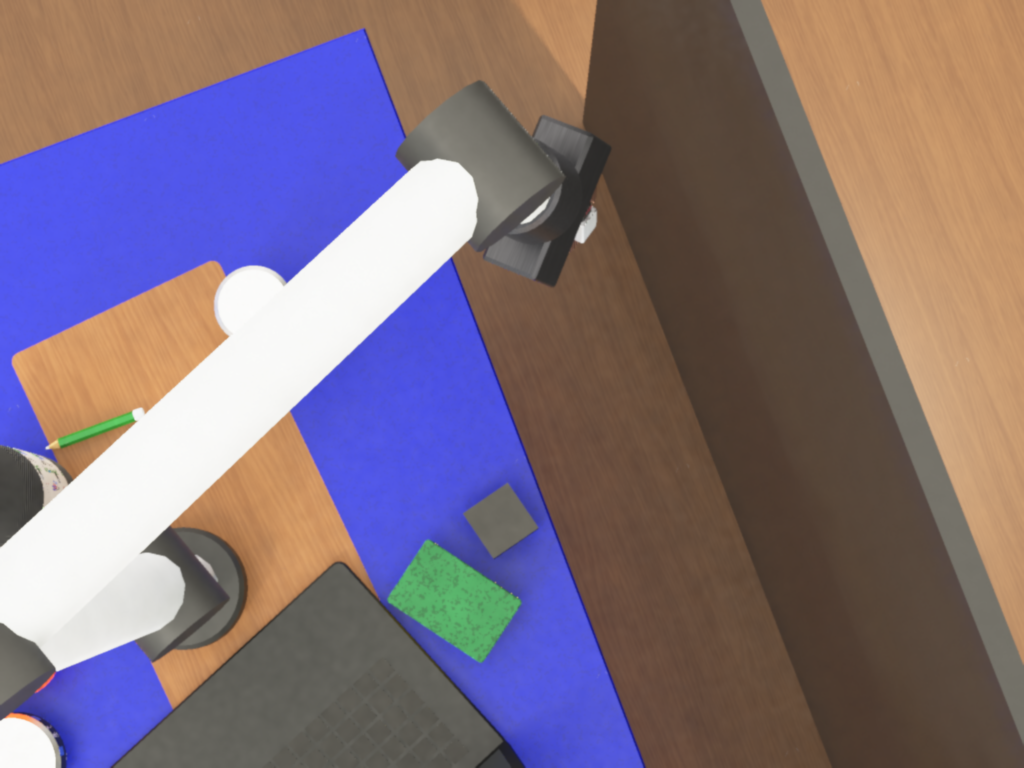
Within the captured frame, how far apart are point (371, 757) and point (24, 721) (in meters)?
0.300

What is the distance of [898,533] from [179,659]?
2.179 ft

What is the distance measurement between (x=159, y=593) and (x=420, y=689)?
0.345 m

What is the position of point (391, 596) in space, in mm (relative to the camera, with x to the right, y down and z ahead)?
(-104, 183, 2063)

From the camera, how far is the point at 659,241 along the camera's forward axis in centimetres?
268.6

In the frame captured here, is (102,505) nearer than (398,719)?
Yes

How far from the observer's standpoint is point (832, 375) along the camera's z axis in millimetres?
1834

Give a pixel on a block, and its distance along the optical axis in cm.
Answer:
[500,521], 205.9 cm

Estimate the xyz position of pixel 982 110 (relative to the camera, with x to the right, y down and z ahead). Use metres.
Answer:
(0.601, -0.349, 3.057)

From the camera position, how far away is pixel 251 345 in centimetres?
153.9

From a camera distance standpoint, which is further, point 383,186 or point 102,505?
point 383,186

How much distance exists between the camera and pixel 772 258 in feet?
6.274

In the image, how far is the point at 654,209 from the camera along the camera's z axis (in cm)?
261.6

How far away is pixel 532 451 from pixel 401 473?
3.023 feet

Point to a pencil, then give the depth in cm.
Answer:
[97,429], 210.5 cm

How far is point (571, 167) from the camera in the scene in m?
1.749

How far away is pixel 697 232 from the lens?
7.615 feet

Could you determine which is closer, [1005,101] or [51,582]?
[51,582]

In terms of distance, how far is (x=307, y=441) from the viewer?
2.113 metres
